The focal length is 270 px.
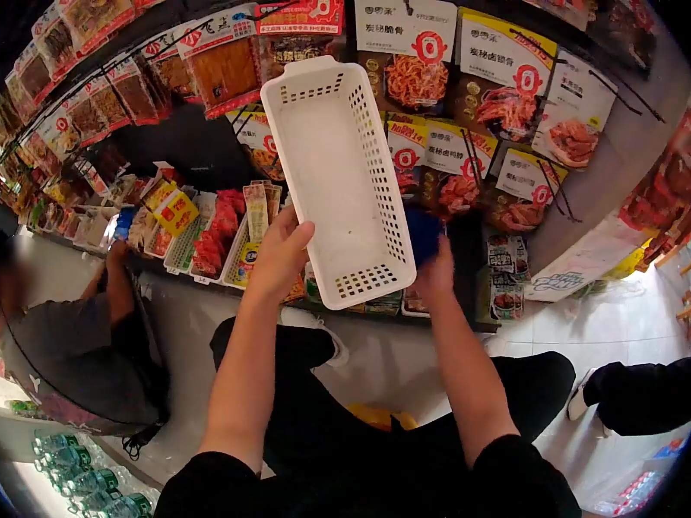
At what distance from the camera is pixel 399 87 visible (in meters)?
0.421

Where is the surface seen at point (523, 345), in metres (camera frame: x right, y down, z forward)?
(0.667, 0.326, 0.789)

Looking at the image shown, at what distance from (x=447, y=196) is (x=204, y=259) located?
69.2cm

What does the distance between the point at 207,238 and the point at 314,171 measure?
0.524 m

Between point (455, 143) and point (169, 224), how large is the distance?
2.818ft

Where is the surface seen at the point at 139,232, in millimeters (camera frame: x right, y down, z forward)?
(-745, -90, 747)

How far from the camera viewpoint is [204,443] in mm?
257

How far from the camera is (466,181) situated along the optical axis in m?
0.588

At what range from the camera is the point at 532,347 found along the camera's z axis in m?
0.785

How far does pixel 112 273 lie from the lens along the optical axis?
0.597m

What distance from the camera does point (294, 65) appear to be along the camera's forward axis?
232 millimetres

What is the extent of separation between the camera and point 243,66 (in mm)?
427

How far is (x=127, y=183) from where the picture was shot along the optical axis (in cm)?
85.3

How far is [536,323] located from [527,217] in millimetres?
499

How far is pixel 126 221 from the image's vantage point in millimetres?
762

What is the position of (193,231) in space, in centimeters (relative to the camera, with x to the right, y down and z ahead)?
(-54.0, -9.6, 83.1)

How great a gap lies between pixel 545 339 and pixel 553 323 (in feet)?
0.256

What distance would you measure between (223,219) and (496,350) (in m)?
0.972
